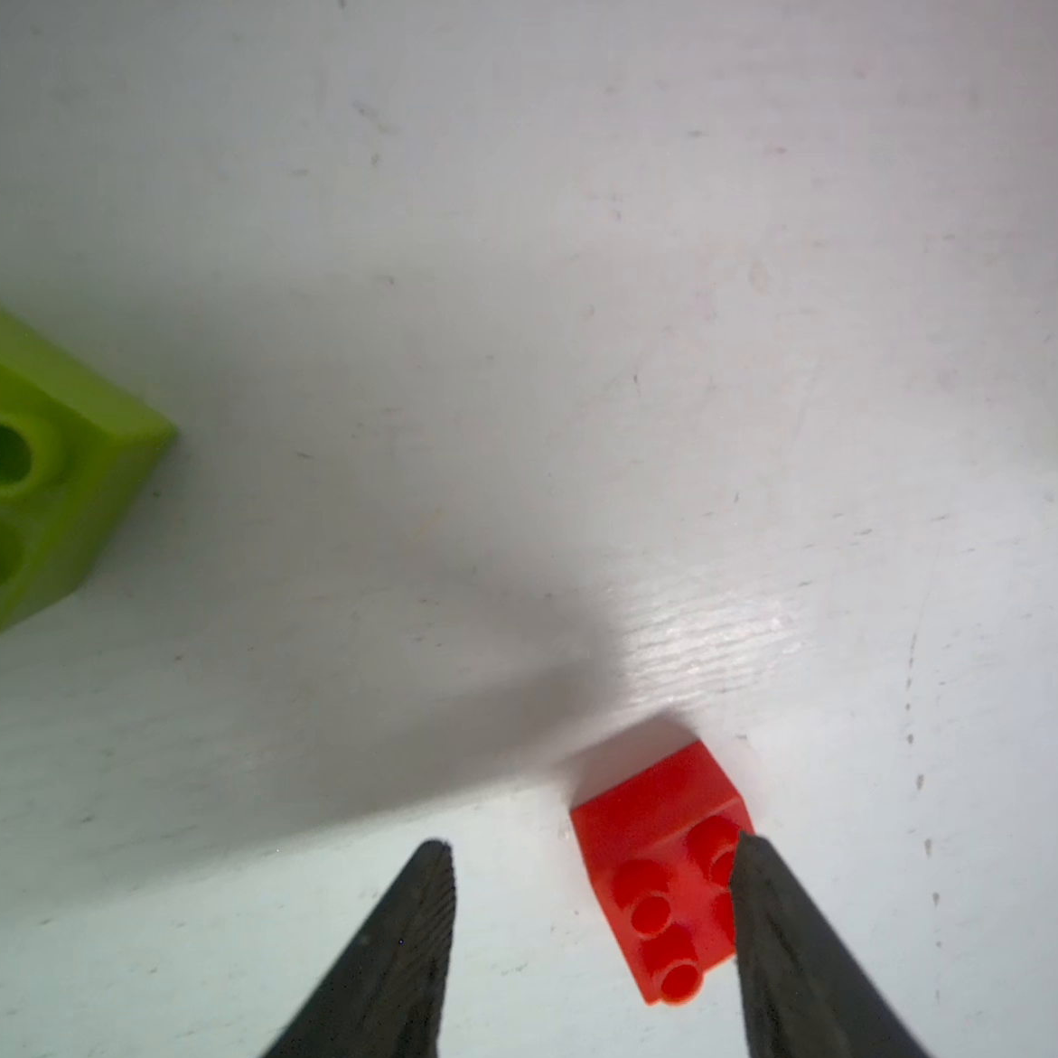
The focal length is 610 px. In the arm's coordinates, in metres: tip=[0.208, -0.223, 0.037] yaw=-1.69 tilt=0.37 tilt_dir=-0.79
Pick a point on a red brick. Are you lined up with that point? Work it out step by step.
Red brick: pixel (641, 829)
Where the gripper would land: (565, 763)
Offset right in the picture ≈ 0.012 m
Offset up in the picture ≈ -0.008 m
Picture right, in the arm's axes = (cos(yaw), sin(yaw)) = (cos(-1.69), sin(-1.69)) = (-0.119, -0.993)
Picture up, in the arm's axes = (-sin(yaw), cos(yaw)) = (0.993, -0.119)
Move = offset right · picture right + offset up · picture up = 0.012 · (-0.119, -0.993) + (-0.008) · (0.993, -0.119) = (-0.009, -0.011) m
Target = tip + move = (0.208, -0.223) + (-0.009, -0.011) = (0.199, -0.234) m
Distance to move = √((-0.009)² + (-0.011)²) = 0.014 m
Lined up (within 0.02 m)? 0.014 < 0.02, so yes
